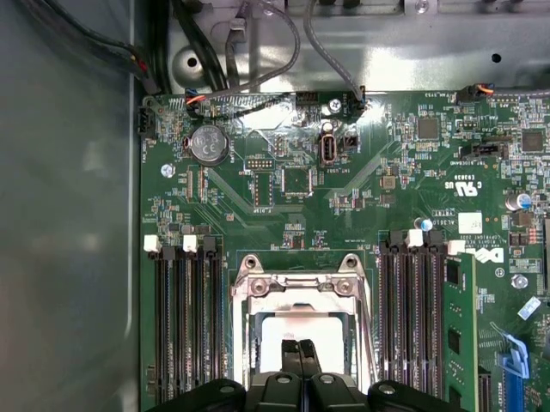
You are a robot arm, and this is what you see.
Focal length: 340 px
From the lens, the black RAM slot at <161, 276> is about 185 mm away.
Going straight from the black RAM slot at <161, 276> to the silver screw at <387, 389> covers 126 mm.
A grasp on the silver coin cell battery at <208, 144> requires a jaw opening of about 22 mm.
